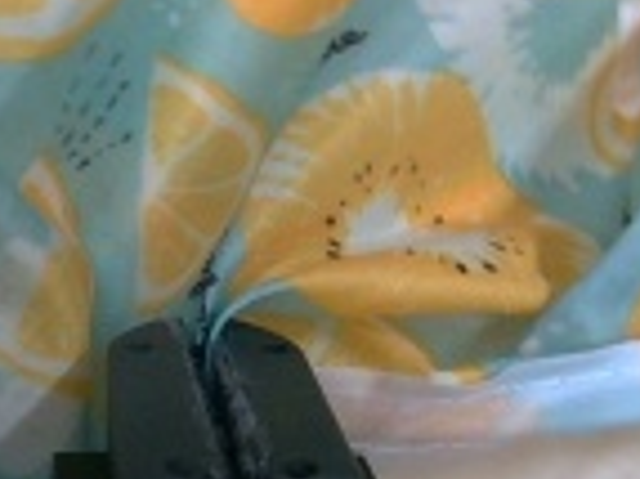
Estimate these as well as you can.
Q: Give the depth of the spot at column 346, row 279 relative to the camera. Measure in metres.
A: about 0.118 metres
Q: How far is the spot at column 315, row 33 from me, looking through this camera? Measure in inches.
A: about 5.3 inches
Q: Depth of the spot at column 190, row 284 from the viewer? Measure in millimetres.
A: about 113 millimetres
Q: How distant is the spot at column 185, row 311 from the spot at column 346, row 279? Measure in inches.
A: about 0.8 inches
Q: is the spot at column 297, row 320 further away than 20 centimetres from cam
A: nope
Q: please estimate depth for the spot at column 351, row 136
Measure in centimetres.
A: about 12.7 centimetres
